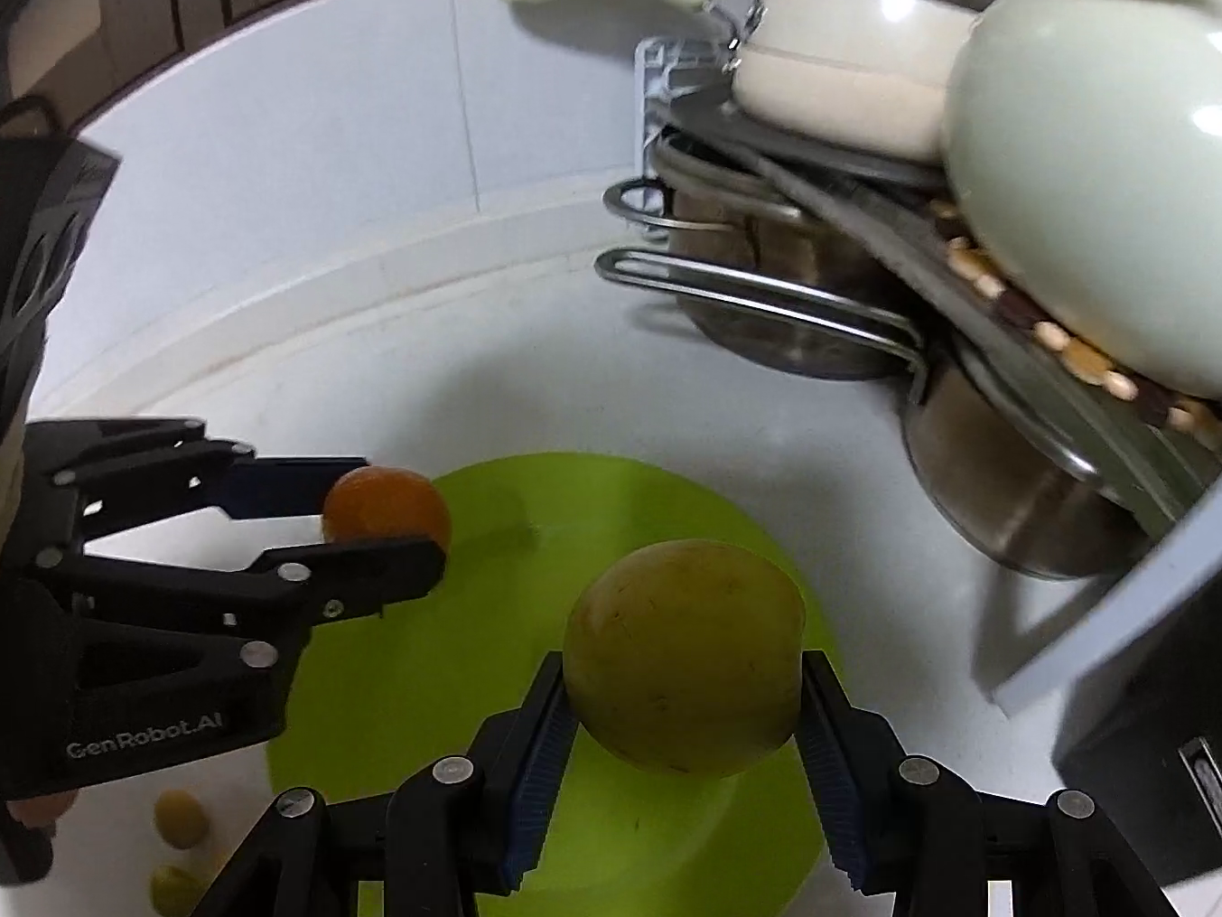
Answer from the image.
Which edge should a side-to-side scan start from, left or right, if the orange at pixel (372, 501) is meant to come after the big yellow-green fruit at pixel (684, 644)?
Right.
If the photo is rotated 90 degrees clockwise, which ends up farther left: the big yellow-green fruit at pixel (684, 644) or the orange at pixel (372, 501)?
The big yellow-green fruit.
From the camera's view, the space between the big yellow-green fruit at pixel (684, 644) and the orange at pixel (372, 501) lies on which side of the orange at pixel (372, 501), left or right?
Right.
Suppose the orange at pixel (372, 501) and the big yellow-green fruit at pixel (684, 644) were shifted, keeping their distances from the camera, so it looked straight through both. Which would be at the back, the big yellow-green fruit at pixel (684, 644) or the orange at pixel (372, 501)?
The orange.
